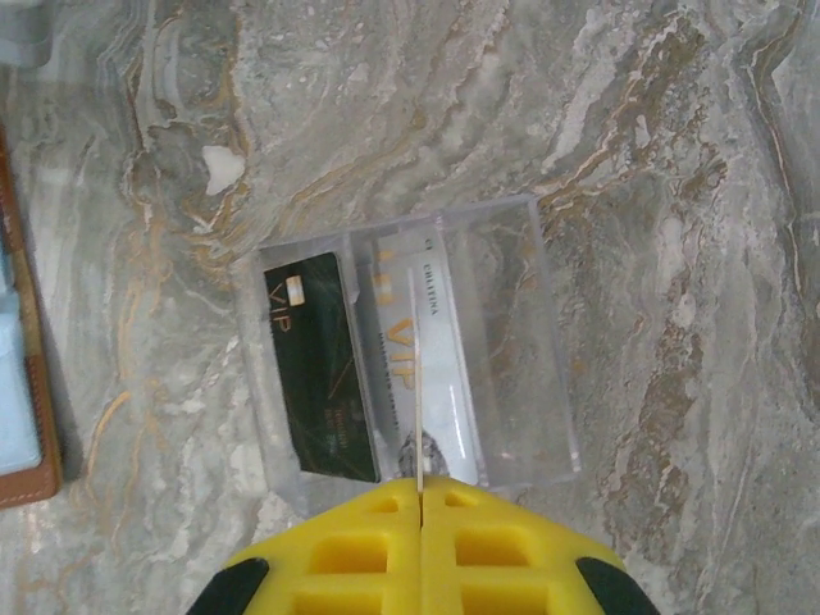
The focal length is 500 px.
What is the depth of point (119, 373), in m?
0.21
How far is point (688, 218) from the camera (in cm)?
25.5
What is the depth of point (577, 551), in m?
0.06
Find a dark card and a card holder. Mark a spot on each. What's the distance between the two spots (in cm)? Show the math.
Dark card: pixel (305, 297), depth ≈ 19.2 cm
Card holder: pixel (39, 483), depth ≈ 19.8 cm
Gap across the image ≈ 13.1 cm
Depth gap = 19.8 − 19.2 = 0.6 cm
Total distance = √(gap across the image² + depth gap²) = √(13.1² + 0.6²) = 13.1 cm
